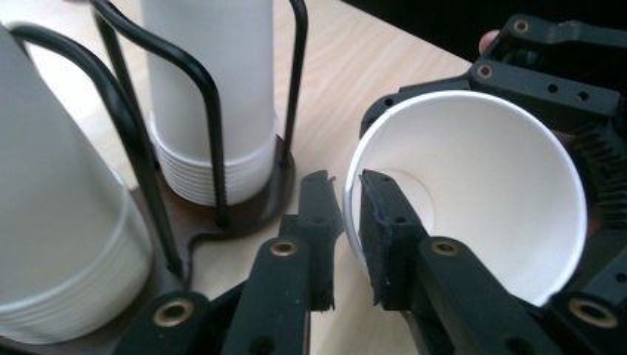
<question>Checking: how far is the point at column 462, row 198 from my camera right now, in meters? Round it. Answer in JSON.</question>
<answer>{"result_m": 0.15}</answer>
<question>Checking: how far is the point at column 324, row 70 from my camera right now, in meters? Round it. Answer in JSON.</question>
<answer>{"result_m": 0.35}</answer>
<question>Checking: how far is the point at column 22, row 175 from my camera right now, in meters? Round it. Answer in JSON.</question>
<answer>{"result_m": 0.09}</answer>
